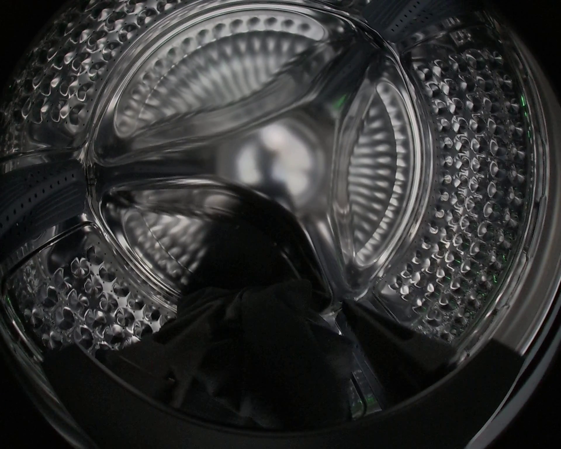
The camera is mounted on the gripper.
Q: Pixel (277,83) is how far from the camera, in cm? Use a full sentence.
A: Seen from the camera, pixel (277,83) lies at a depth of 10.7 centimeters.
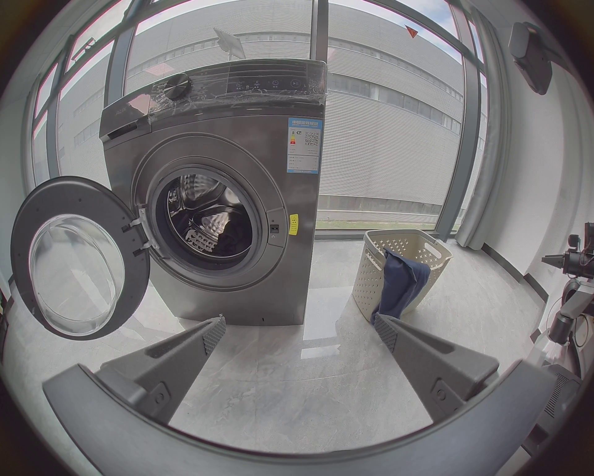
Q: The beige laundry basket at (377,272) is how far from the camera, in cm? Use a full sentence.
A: Seen from the camera, the beige laundry basket at (377,272) lies at a depth of 55.4 centimeters.
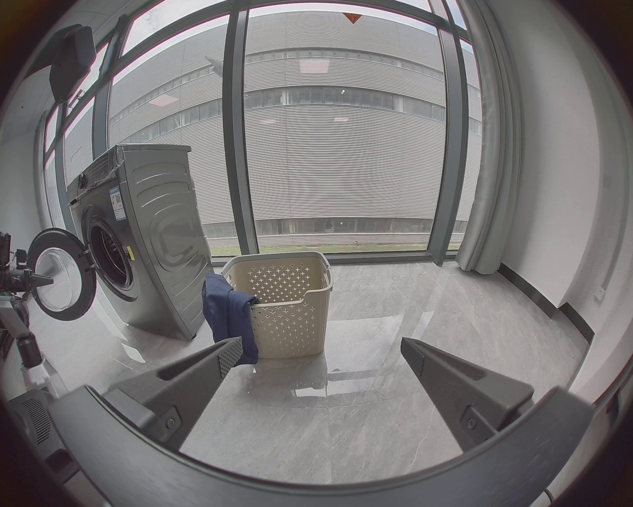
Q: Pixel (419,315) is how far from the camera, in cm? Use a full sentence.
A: Seen from the camera, pixel (419,315) lies at a depth of 78.7 centimeters.
